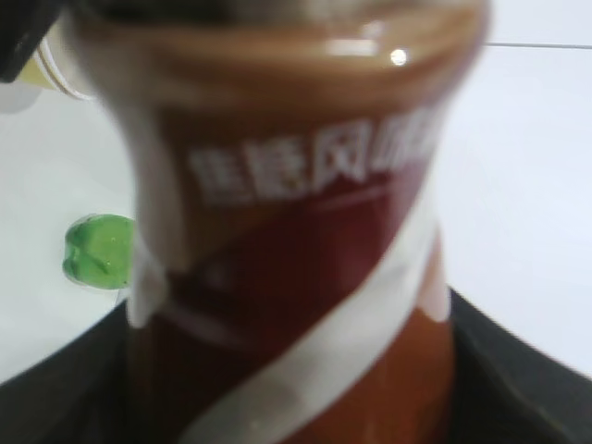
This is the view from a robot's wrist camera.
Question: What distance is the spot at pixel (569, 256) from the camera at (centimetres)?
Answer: Around 35.3 cm.

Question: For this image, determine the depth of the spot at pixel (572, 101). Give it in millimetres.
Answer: Around 364 mm.

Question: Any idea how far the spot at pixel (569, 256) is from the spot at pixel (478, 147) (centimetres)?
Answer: Around 10.8 cm.

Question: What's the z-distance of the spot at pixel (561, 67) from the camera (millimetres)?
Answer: Around 365 mm.

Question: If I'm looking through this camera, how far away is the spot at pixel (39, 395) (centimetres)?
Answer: Around 6.7 cm.

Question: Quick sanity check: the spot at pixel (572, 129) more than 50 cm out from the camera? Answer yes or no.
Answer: No.

